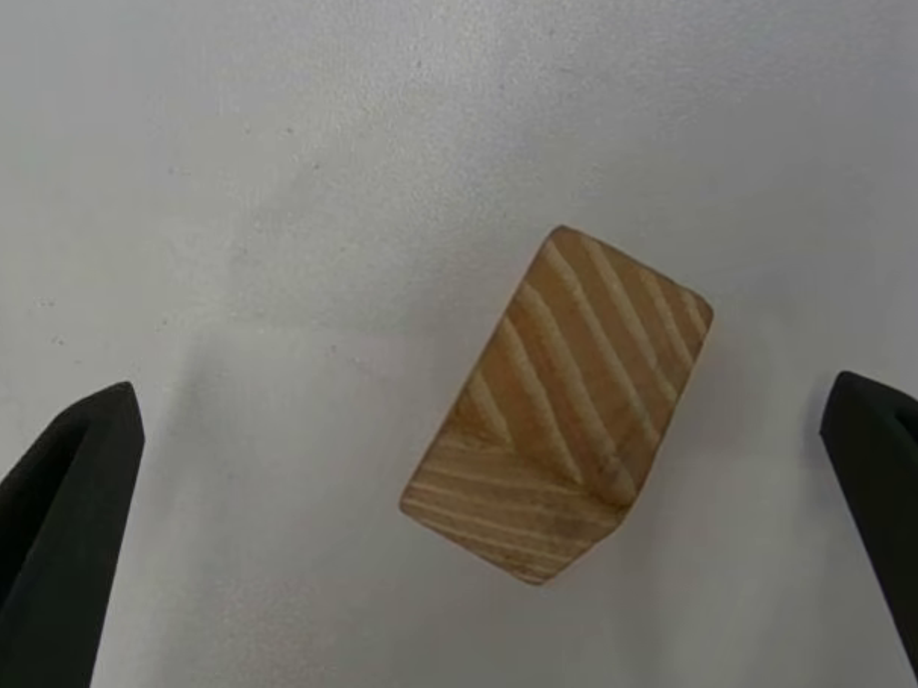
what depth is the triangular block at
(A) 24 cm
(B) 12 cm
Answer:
B
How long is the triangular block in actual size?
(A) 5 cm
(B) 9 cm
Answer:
A
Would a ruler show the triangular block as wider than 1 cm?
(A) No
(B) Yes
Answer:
B
